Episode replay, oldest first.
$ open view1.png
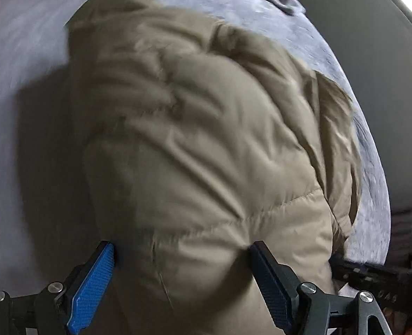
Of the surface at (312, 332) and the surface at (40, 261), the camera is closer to the surface at (312, 332).
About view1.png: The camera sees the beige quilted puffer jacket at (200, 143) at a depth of 11.6 cm.
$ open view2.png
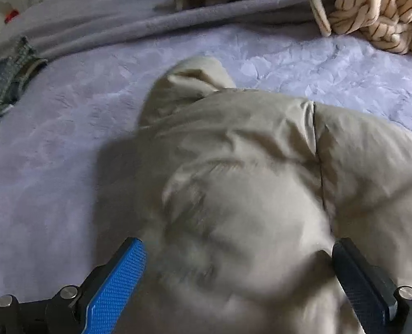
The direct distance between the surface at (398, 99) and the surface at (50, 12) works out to 93.1 cm.
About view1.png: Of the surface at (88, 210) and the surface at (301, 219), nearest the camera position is the surface at (301, 219).
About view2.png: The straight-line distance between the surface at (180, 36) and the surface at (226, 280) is 41.2 cm.
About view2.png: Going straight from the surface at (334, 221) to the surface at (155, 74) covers 31.3 cm.
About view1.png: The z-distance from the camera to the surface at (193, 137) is 11.6 cm.
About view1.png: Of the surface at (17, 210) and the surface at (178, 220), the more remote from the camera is the surface at (17, 210).
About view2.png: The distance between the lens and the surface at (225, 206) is 11.8 cm.
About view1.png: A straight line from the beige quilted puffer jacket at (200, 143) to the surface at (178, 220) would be 4.2 cm long.
